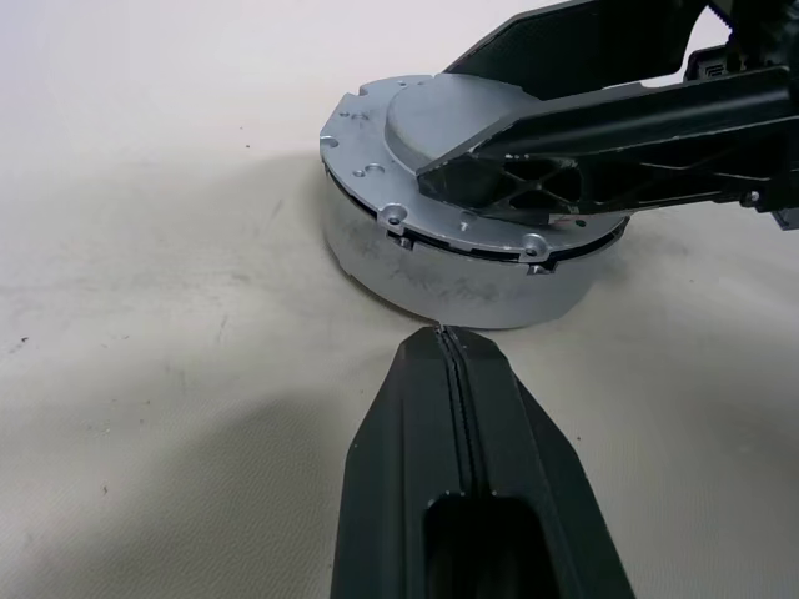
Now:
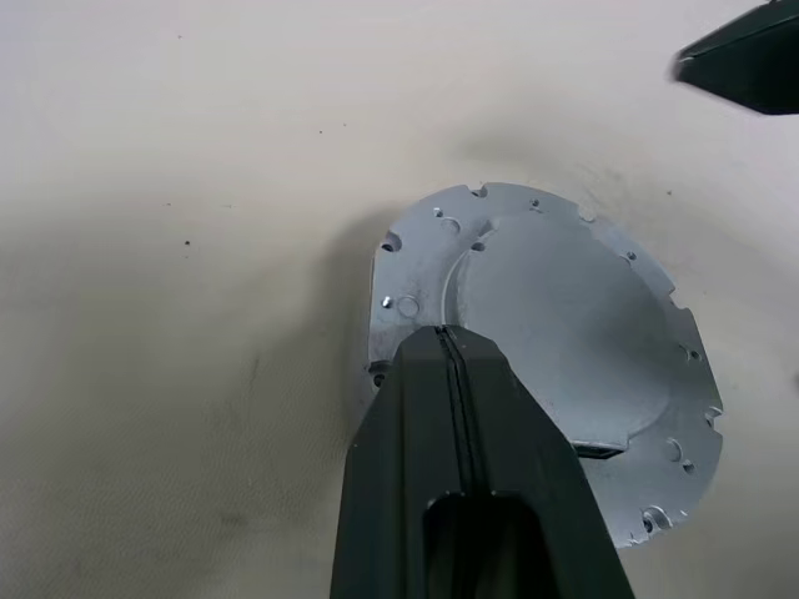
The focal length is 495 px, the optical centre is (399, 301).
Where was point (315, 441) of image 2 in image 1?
[317, 246]
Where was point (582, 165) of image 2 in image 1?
hidden
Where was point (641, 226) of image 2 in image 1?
hidden
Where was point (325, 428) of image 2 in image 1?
[327, 241]
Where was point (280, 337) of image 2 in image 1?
[308, 191]
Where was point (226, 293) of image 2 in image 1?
[277, 166]
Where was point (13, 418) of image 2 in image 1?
[123, 202]
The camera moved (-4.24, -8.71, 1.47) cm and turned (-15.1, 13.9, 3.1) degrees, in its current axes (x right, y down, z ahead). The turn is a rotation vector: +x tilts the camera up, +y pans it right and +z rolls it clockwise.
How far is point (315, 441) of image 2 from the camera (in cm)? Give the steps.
Match in image 1: (317, 246)
Lens distortion: small
With the camera's turn undone = (317, 246) rotated by (15.1, -13.9, -3.1) degrees = (167, 105)
Disparity in y = 105 - 441 = -336 px
Pixels from centre = 105 - 301 = -196 px
Depth = (focal length * move down - pixels from centre * move ahead) / disparity = (495 * (-8.71) - (-196) * 1.47) / (-336) = (-4311.45 - (-288.12)) / (-336) = -4023.33 / (-336) = 12.0 cm
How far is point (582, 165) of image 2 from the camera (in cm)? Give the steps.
Match in image 1: hidden, so can't triangulate
Depth by eye ~ 19.5 cm
